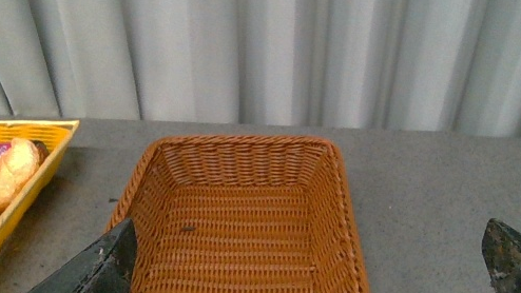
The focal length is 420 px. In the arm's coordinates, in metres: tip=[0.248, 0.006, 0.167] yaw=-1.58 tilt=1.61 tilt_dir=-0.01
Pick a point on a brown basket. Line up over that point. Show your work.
Brown basket: at (249, 286)
Where the gripper would land: below the picture
Gap right in the picture ≈ -0.032 m
Gap up in the picture ≈ 0.222 m
Picture right, in the arm's axes = (cos(yaw), sin(yaw)) = (cos(-1.58), sin(-1.58)) = (-0.009, -1.000)
Picture up, in the arm's axes = (-sin(yaw), cos(yaw)) = (1.000, -0.009)
Move = gap right · picture right + gap up · picture up = -0.032 · (-0.009, -1.000) + 0.222 · (1.000, -0.009) = (0.222, 0.030) m
New position = tip + move = (0.248, 0.006) + (0.222, 0.030) = (0.470, 0.036) m
Distance to move = √(0.222² + 0.030²) = 0.224 m
Lined up already (within 0.02 m)? 0.224 ≥ 0.02, so no
